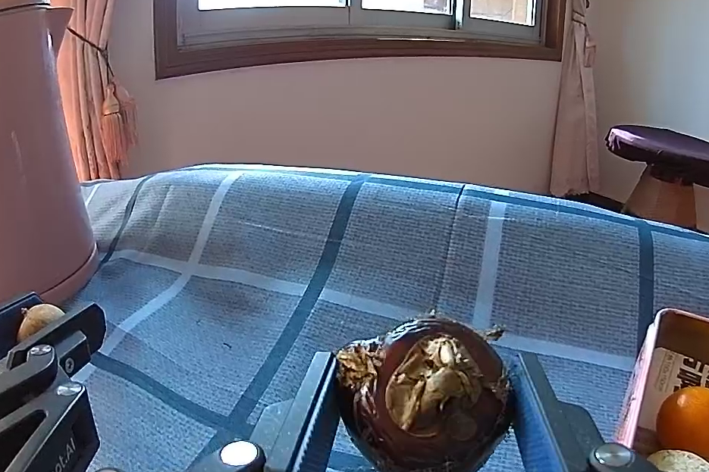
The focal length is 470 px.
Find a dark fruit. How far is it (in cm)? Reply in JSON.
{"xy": [422, 394], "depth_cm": 9.9}
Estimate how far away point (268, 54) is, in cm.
108.2
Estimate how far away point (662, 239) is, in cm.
28.9
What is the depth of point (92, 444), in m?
0.088
